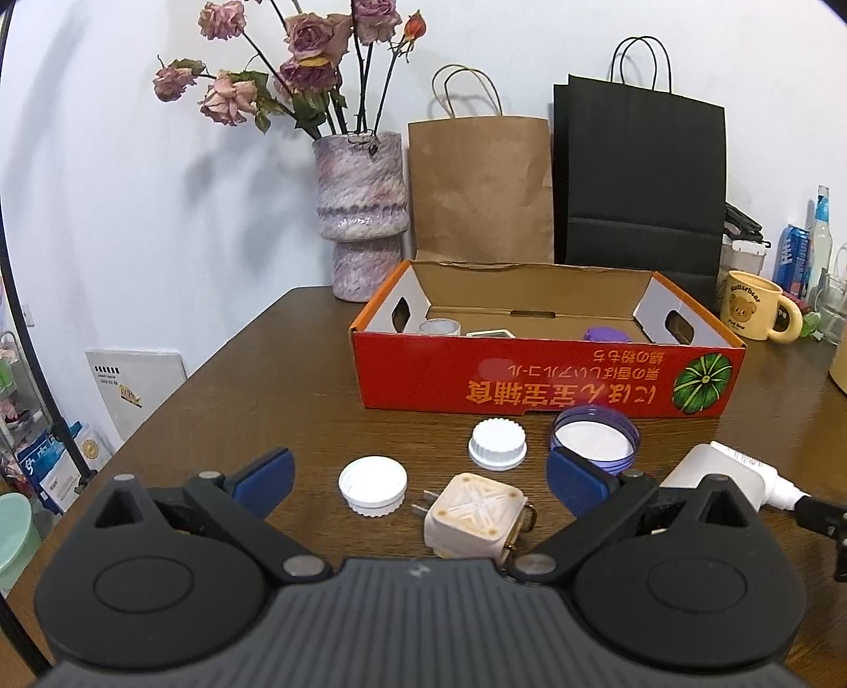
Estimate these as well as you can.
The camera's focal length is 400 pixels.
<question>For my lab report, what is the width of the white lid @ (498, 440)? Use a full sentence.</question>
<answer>In reality, the white lid @ (498, 440) is 3.9 cm wide.</answer>
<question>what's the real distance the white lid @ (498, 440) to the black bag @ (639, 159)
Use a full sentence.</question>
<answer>The white lid @ (498, 440) and the black bag @ (639, 159) sit about 42.9 cm from each other.</answer>
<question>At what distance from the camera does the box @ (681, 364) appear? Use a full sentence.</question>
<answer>Seen from the camera, the box @ (681, 364) lies at a depth of 25.9 cm.</answer>
